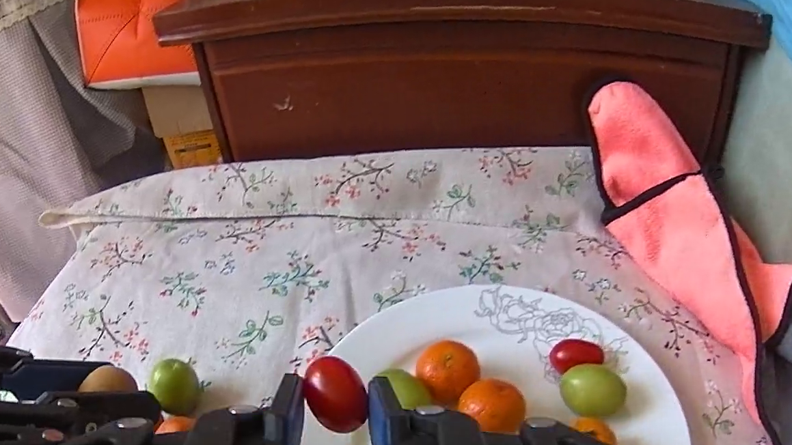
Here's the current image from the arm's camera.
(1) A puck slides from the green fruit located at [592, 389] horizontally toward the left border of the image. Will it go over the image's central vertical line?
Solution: yes
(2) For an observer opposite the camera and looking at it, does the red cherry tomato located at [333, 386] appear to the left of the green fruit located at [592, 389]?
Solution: no
